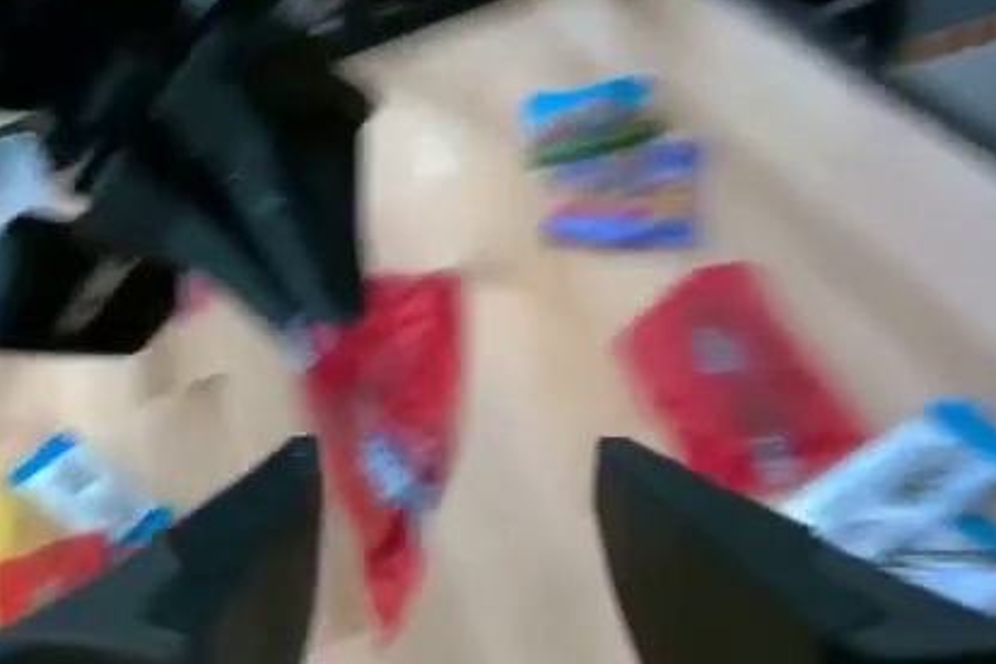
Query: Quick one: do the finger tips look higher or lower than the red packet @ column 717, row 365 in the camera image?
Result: In the camera image, the finger tips appear lower than the red packet @ column 717, row 365.
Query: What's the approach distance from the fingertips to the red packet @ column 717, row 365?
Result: It's 18.1 cm.
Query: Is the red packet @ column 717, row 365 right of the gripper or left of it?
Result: Easy: right.
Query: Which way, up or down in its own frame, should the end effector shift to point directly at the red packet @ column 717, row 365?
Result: The gripper should go down.
